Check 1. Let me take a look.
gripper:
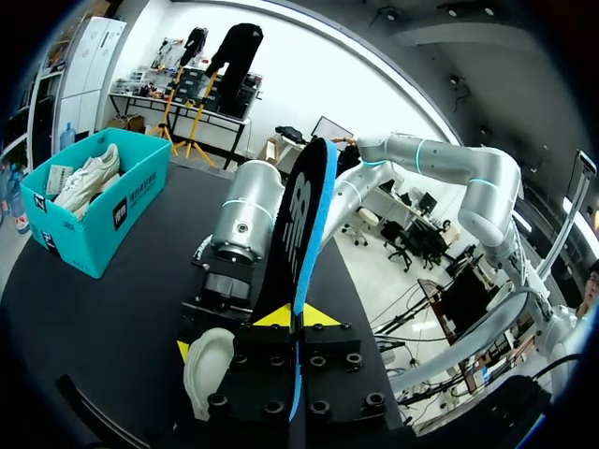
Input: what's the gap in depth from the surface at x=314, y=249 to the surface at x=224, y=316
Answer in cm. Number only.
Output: 17.5
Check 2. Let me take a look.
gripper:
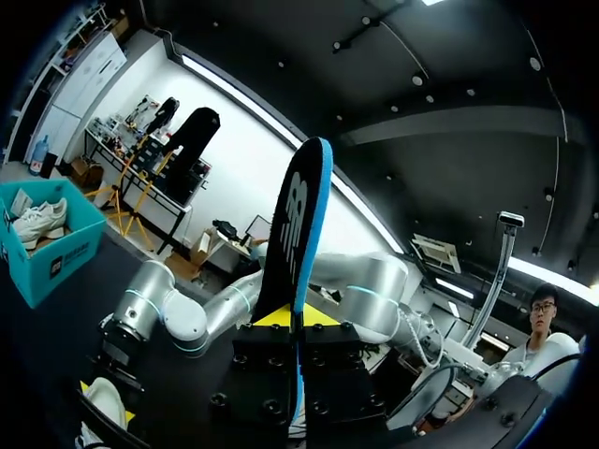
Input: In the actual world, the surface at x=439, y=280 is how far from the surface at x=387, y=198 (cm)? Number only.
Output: 260.4
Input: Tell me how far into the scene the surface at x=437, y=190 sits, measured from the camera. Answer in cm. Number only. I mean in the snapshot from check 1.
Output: 379.0
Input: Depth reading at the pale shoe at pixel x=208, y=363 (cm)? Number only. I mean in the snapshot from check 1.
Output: 21.9
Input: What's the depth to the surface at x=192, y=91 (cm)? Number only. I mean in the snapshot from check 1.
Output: 179.4
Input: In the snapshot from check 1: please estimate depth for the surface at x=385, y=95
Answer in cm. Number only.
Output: 250.9
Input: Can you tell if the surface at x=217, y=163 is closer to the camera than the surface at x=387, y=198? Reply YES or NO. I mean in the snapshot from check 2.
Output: YES
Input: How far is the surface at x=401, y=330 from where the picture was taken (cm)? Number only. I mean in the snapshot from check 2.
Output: 38.6
